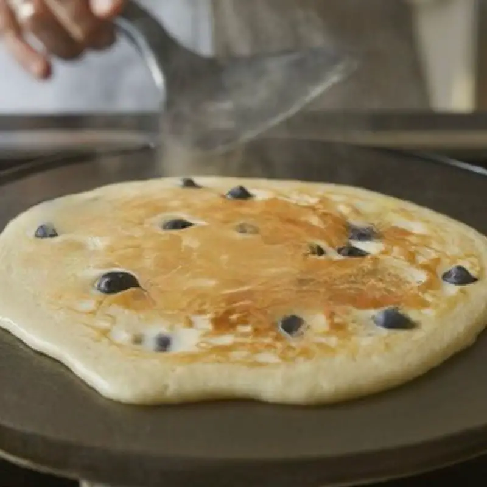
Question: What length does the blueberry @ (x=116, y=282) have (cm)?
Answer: 1.3 cm

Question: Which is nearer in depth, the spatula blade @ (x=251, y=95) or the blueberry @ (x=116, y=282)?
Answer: the blueberry

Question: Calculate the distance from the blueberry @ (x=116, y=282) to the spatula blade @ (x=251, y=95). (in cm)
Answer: 17.5 cm

